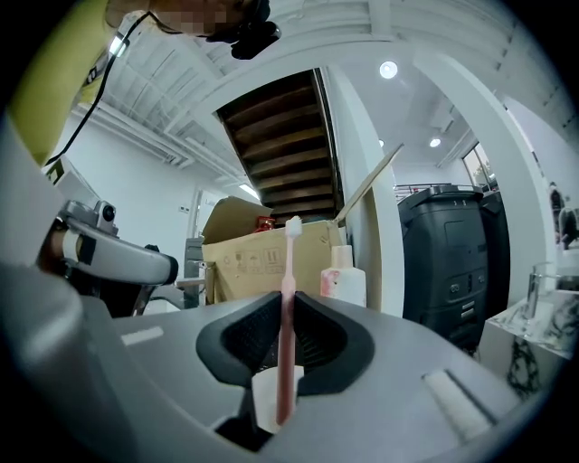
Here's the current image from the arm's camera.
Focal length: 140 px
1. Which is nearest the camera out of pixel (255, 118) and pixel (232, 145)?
Pixel (255, 118), by the look of it.
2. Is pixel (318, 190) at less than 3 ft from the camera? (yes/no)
No
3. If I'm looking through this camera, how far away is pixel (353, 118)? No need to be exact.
I'd say 2 ft.
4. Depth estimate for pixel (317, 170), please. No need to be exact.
Close to 6 ft.
